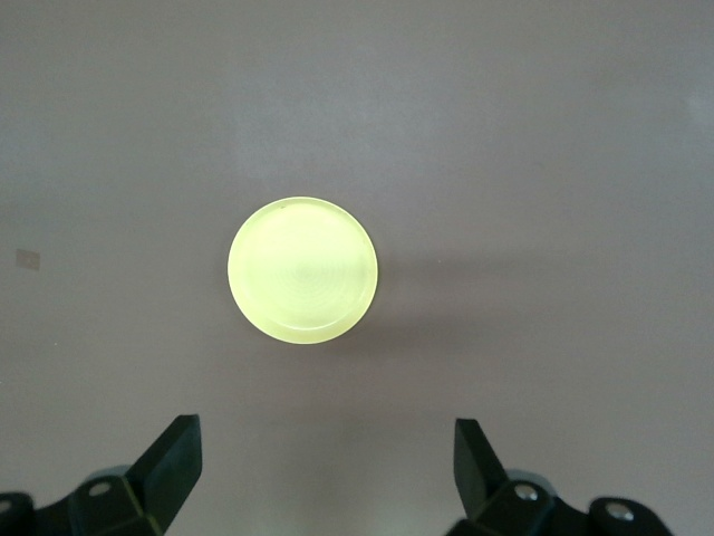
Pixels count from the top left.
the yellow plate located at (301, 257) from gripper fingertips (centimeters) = 39.7
